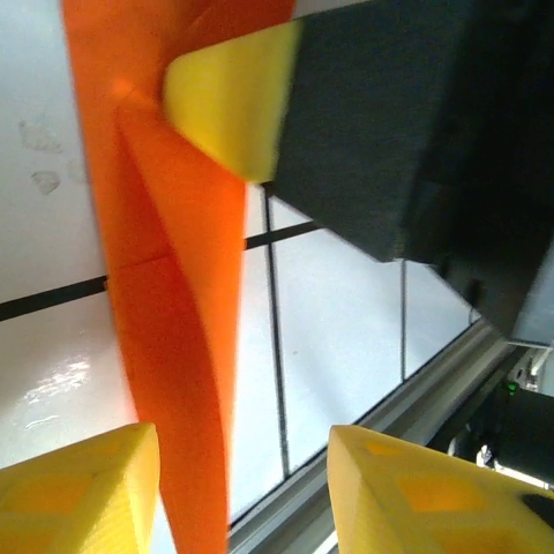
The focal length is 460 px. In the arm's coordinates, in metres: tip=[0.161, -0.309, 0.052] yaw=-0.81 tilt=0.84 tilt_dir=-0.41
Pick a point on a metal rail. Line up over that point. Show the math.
Metal rail: pixel (414, 402)
Going straight down, the gripper lands at: (125, 387)
Offset right in the picture ≈ 0.190 m
Offset up in the picture ≈ -0.065 m
Picture right, in the arm's axes = (cos(yaw), sin(yaw)) = (cos(-0.81), sin(-0.81)) = (0.689, -0.724)
Picture up, in the arm's axes = (-sin(yaw), cos(yaw)) = (0.724, 0.689)
Move = offset right · picture right + offset up · picture up = 0.190 · (0.689, -0.724) + (-0.065) · (0.724, 0.689) = (0.084, -0.182) m
Goal = tip + move = (0.161, -0.309) + (0.084, -0.182) = (0.245, -0.491) m
Length of the move = √(0.084² + (-0.182)²) = 0.200 m
Already lined up (within 0.02 m)? 0.200 ≥ 0.02, so no
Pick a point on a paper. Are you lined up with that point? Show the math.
Paper: pixel (173, 335)
Going straight down, the gripper lands at: (125, 387)
Offset right in the picture ≈ 0.014 m
Offset up in the picture ≈ 0.013 m
Picture right, in the arm's axes = (cos(yaw), sin(yaw)) = (cos(-0.81), sin(-0.81)) = (0.689, -0.724)
Picture up, in the arm's axes = (-sin(yaw), cos(yaw)) = (0.724, 0.689)
Move = offset right · picture right + offset up · picture up = 0.014 · (0.689, -0.724) + 0.013 · (0.724, 0.689) = (0.019, -0.001) m
Goal = tip + move = (0.161, -0.309) + (0.019, -0.001) = (0.180, -0.310) m
Length of the move = √(0.019² + (-0.001)²) = 0.019 m
Lined up (within 0.02 m)? 0.019 < 0.02, so yes
